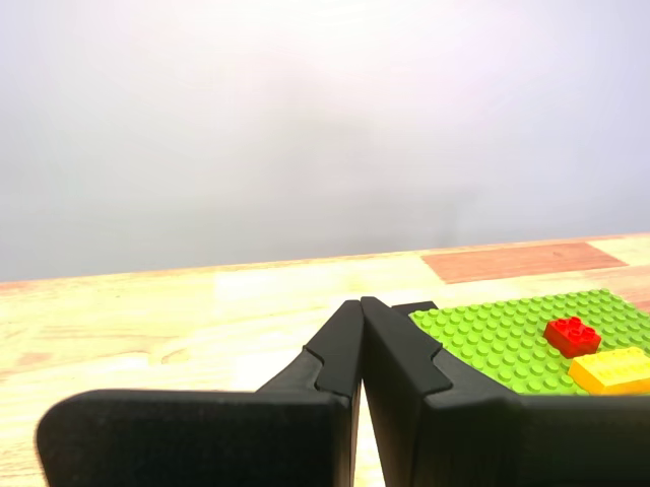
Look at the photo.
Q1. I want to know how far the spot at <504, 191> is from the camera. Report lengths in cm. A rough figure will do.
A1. 116

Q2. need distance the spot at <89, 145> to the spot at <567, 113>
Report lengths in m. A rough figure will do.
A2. 1.22

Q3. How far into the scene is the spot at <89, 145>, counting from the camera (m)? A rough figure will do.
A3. 0.86

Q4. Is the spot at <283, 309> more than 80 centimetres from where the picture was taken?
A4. no

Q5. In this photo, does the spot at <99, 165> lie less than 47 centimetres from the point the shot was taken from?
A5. no

